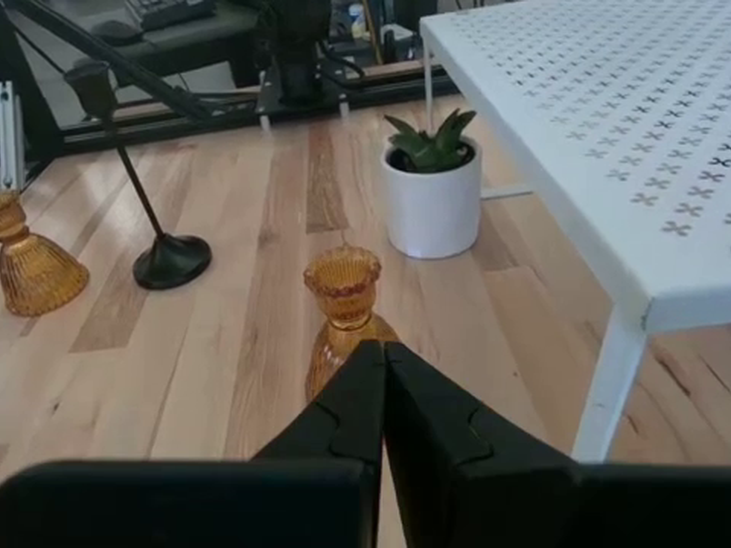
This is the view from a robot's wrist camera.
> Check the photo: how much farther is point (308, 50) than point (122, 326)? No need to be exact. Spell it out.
Twenty-six centimetres
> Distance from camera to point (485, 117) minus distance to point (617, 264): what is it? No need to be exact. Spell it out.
Ten centimetres
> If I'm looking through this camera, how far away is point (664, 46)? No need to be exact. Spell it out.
Twenty-five centimetres
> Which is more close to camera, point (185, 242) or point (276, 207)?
Point (185, 242)
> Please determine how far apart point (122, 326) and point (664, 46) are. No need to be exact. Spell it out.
Thirty-eight centimetres
